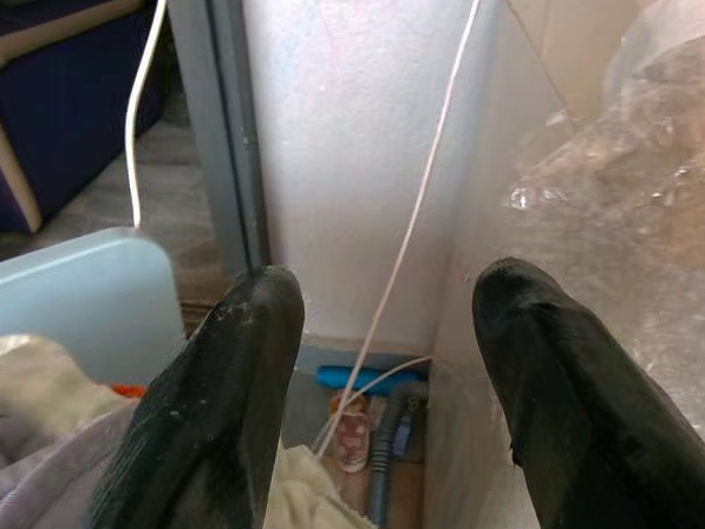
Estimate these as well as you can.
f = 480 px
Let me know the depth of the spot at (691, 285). The depth is 161mm.
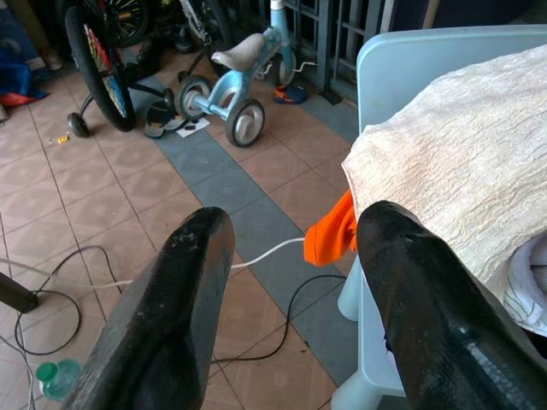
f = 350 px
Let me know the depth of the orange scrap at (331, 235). The depth is 380mm.
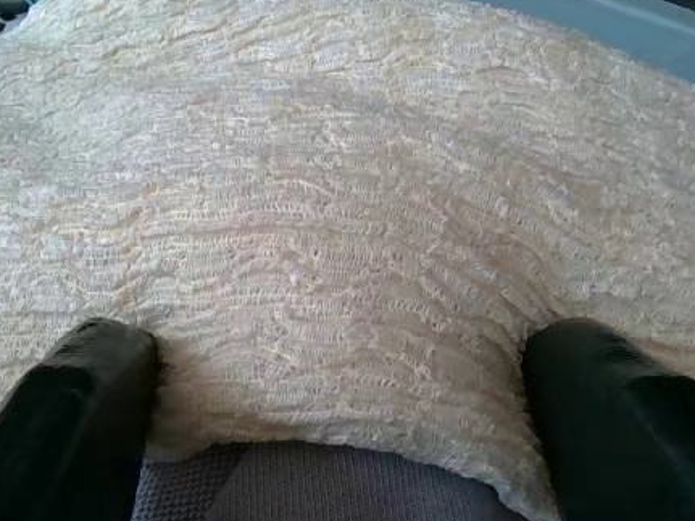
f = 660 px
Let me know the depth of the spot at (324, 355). The depth is 90mm.
